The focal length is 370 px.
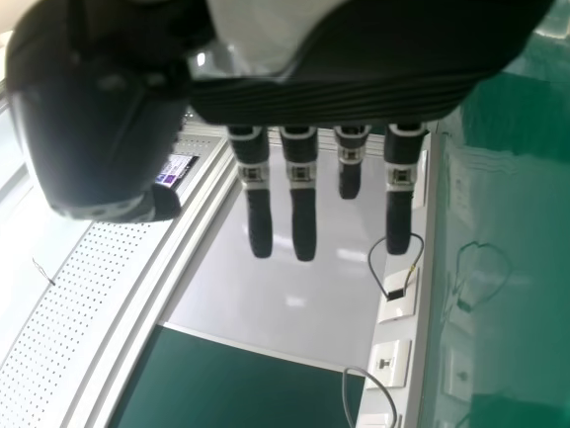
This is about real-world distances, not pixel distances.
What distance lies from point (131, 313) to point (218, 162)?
1.760ft

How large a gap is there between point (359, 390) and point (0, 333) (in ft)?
2.58

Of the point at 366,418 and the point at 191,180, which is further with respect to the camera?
the point at 191,180

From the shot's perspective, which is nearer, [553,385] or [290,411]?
[553,385]

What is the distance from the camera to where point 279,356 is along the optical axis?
667 mm

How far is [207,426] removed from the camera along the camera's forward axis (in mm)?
570

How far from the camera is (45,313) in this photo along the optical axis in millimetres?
738

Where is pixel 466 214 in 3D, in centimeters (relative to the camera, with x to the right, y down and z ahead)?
(23.5, -0.1, 44.6)

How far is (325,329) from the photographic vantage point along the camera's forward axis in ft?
2.30

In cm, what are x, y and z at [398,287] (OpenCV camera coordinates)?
(22.3, 14.5, 70.2)

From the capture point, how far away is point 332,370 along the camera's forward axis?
0.64 meters

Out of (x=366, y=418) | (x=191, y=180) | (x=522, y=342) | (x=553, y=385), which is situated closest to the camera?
(x=553, y=385)

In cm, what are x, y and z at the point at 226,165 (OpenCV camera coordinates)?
(-17.5, -14.5, 110.5)

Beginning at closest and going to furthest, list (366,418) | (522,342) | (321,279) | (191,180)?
1. (522,342)
2. (366,418)
3. (321,279)
4. (191,180)

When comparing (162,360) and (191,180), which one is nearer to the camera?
(162,360)

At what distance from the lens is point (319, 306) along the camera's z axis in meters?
0.74

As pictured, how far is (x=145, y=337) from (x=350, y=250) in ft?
1.59

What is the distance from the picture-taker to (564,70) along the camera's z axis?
6.97 inches

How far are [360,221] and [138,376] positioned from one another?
0.61 m

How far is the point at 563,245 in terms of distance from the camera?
163 millimetres

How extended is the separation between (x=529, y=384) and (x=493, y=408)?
62 mm

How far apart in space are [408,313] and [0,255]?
876 millimetres

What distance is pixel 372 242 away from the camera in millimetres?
861
